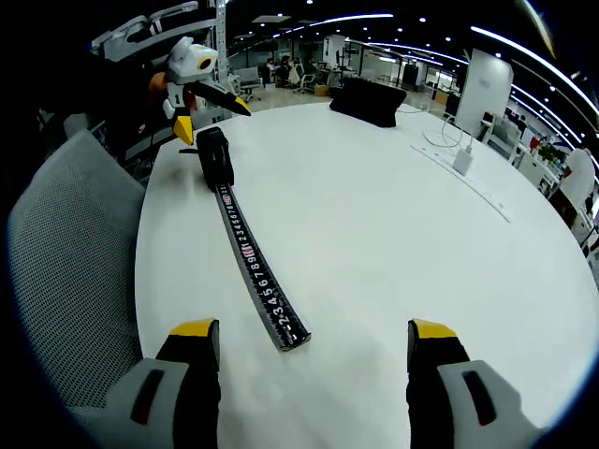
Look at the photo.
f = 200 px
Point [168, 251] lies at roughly 8.0in from the camera.
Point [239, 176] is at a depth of 11.9in.
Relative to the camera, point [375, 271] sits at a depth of 7.5in.
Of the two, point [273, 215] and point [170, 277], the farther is point [273, 215].
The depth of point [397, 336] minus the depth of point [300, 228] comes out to -3.3in.
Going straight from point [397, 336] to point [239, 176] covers 12.1in.
